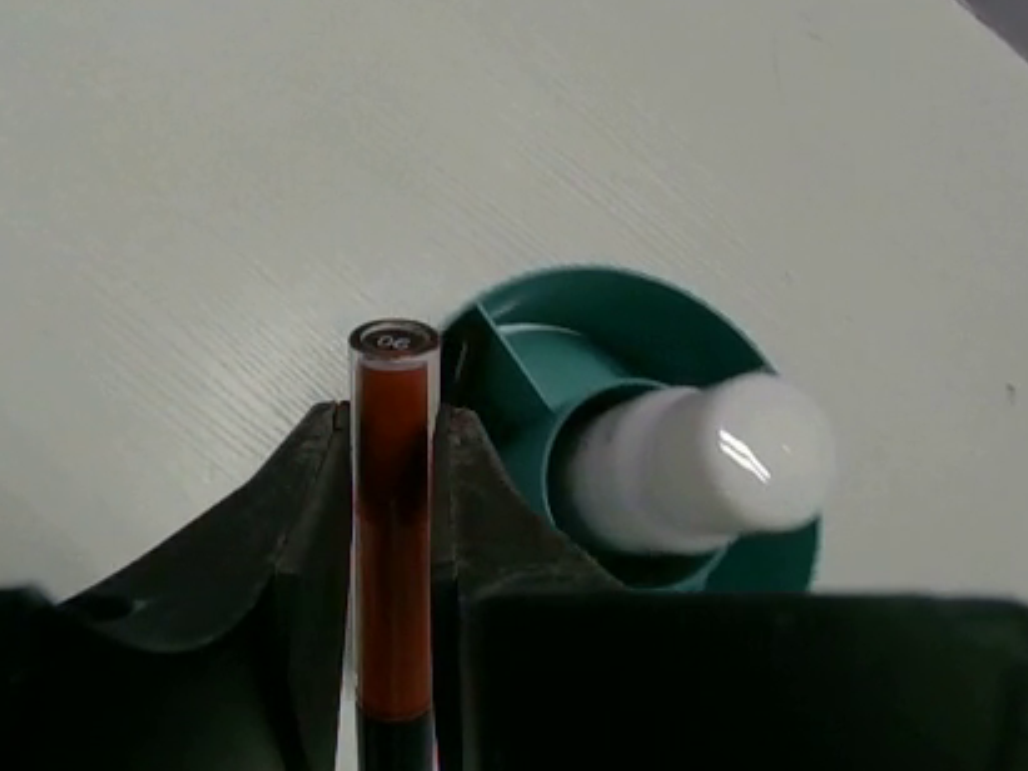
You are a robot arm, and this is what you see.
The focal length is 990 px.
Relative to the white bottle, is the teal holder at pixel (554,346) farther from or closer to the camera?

Farther

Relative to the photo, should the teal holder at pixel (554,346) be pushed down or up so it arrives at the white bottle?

Down

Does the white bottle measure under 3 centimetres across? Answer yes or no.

No

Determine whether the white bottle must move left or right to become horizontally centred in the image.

Left

